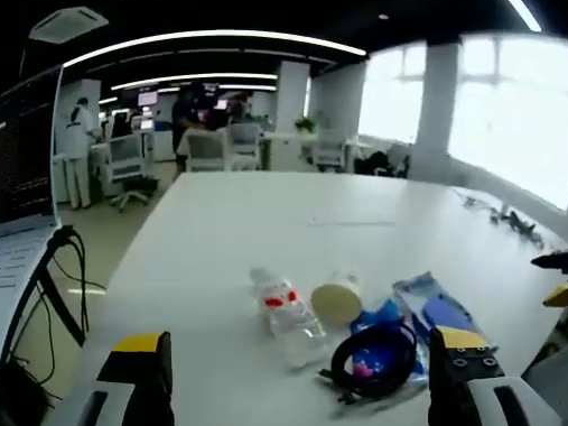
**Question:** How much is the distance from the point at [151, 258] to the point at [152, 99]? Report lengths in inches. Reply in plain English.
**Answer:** Straight-line distance, the point at [151, 258] to the point at [152, 99]: 127.1 inches.

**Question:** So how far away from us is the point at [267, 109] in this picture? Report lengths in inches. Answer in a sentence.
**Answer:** The image puts the point at [267, 109] at a depth of 224.9 inches.

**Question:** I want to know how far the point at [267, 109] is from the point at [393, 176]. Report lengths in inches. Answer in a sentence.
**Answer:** Going straight from the point at [267, 109] to the point at [393, 176] covers 165.3 inches.

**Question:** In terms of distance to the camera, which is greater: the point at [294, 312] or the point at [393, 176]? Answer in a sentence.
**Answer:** Of the pair the point at [294, 312] and the point at [393, 176], the one farther out is the point at [393, 176].

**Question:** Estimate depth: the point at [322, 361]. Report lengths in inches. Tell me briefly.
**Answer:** The point at [322, 361] is at a depth of 10.1 inches.

